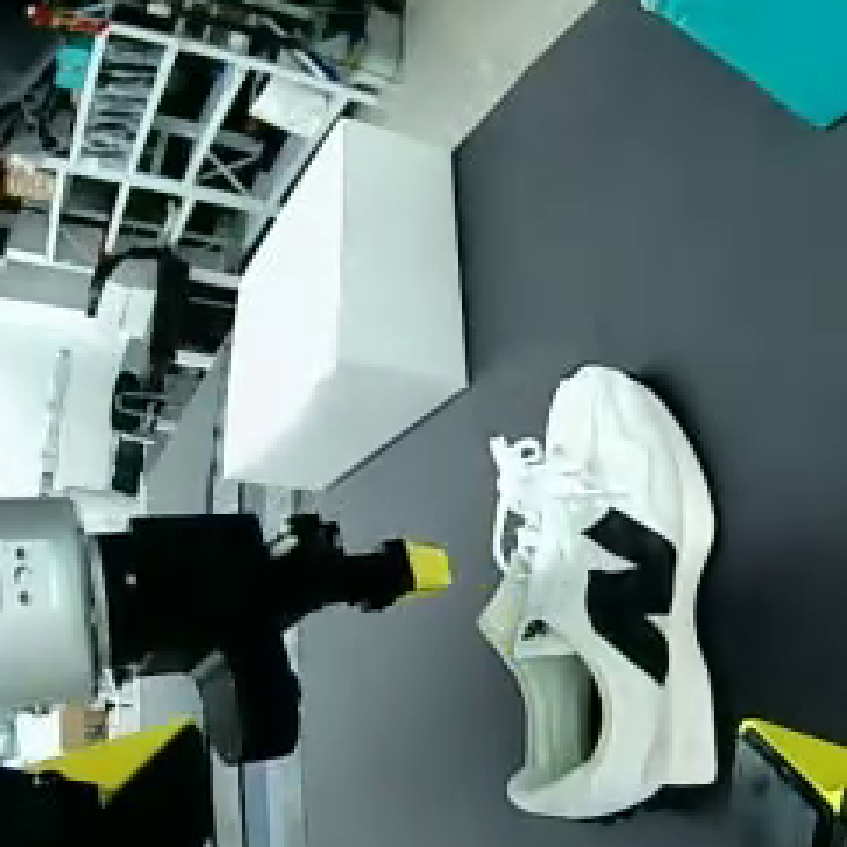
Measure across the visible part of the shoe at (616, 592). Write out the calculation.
Physical size ~ 11.9 cm
Edge pixels: (498, 594), (694, 591)
Apparent size = sqrt((694 - 498)**2 + (594 - 591)**2) = 196 px
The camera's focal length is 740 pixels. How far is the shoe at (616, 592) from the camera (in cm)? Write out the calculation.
Distance from the camera = focal length * physical size / apparent size = 740 * 11.9 / 196 = 44.9 cm
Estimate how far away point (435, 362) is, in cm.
69.4
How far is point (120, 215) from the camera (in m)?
4.130
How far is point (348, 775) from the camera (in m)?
0.840
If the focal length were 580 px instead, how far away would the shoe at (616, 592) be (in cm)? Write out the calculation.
Distance from the camera = focal length * physical size / apparent size = 580 * 11.9 / 196 = 35.2 cm
